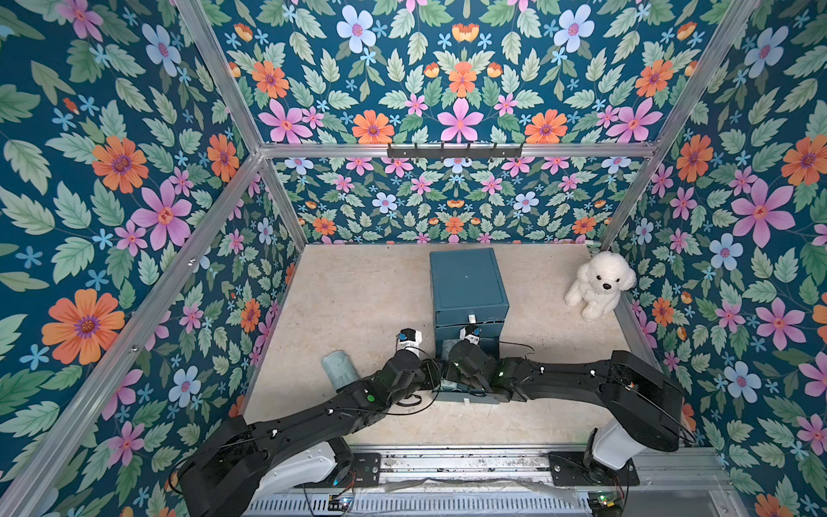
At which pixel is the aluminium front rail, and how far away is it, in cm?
(529, 481), 73.8 cm
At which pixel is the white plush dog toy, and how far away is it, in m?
(601, 282), 0.907 m
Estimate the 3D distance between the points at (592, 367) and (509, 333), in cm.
48.7
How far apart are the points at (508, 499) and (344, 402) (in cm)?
45.5
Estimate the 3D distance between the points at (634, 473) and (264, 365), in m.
1.006
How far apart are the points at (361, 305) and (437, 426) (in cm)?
45.6
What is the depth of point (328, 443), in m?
0.655
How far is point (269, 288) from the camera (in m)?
1.056
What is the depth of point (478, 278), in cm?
83.9
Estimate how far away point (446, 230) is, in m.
1.215
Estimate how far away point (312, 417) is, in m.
0.521
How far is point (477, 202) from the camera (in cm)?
111.9
